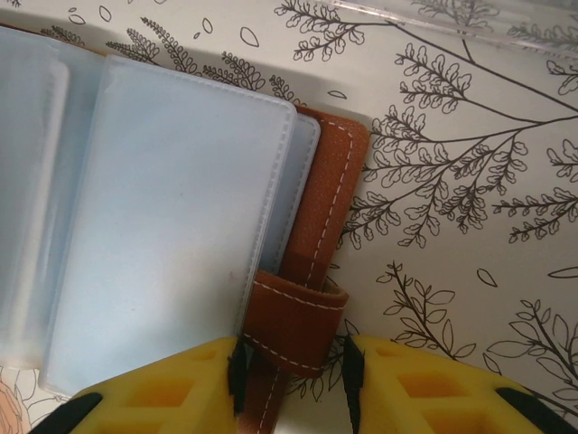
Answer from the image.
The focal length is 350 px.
From where the picture was taken, point [398, 251] is about 4 inches away.
Going straight from point [107, 262] to point [168, 410] covers 2 inches.
The distance from the camera to point [175, 96] is 3 inches.
